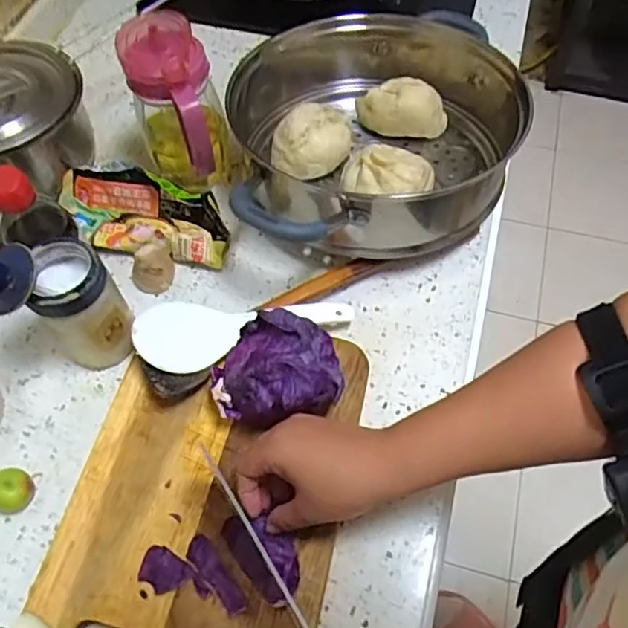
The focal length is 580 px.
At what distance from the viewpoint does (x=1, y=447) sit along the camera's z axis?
0.488 metres

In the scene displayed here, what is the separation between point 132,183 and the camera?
0.588m

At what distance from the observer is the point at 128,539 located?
429mm

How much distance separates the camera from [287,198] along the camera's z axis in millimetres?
577

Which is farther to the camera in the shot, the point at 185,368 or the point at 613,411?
the point at 185,368

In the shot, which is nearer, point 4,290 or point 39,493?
point 4,290

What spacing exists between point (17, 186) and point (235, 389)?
0.775 feet

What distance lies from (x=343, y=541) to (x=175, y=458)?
146 mm

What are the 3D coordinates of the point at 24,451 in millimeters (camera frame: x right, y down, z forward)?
(-242, 115, 485)

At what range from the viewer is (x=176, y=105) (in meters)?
0.502

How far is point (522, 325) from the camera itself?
4.898 feet

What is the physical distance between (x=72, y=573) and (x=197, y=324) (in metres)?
0.207

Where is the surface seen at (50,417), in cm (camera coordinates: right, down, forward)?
(-22.7, 8.9, 50.0)

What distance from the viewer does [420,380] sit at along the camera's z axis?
20.23 inches

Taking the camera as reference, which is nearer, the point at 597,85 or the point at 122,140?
the point at 122,140

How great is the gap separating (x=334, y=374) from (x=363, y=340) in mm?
103

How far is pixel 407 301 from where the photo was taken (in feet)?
1.827

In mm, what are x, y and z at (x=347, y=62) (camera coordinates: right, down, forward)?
(40, -301, 695)

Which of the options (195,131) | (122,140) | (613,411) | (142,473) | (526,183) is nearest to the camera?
(613,411)

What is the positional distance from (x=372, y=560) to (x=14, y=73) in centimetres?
55.9

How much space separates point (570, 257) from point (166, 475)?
1.482 m

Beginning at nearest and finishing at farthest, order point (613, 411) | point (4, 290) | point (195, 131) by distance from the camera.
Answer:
1. point (613, 411)
2. point (4, 290)
3. point (195, 131)

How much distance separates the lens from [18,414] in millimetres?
502
